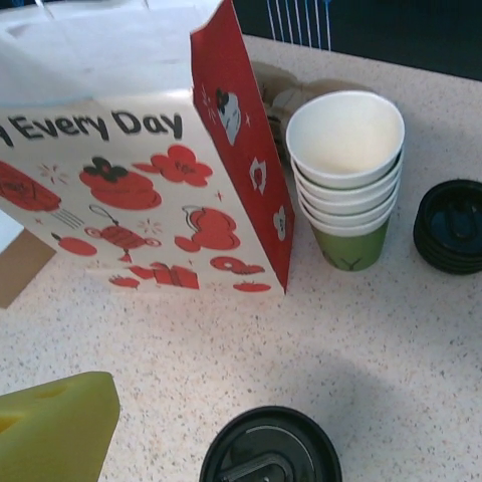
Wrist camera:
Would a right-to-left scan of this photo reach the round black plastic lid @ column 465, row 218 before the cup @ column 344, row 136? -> yes
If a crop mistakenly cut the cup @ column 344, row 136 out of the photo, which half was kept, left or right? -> left
